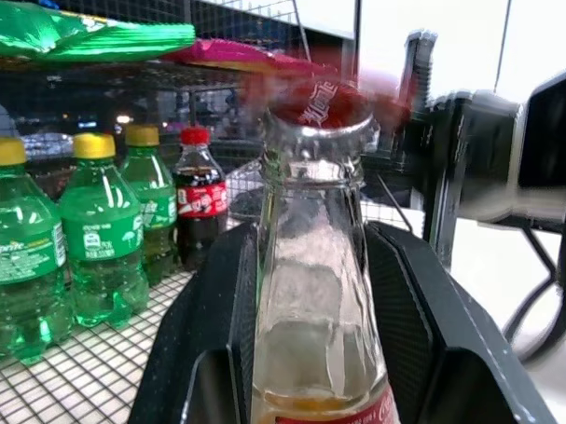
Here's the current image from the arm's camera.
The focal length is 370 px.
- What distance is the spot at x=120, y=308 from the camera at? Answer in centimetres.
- Seen from the camera, the spot at x=120, y=308 lies at a depth of 33.8 centimetres.
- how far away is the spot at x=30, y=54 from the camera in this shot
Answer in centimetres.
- The spot at x=30, y=54 appears at a camera distance of 15.9 centimetres.
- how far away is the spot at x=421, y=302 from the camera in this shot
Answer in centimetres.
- Along the camera's viewing axis, the spot at x=421, y=302 is 6.5 centimetres out.
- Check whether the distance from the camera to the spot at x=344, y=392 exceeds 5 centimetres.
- yep
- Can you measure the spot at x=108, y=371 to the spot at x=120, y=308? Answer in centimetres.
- A straight line from the spot at x=108, y=371 to the spot at x=120, y=308 would be 7.1 centimetres long.
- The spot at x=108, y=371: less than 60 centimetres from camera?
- yep
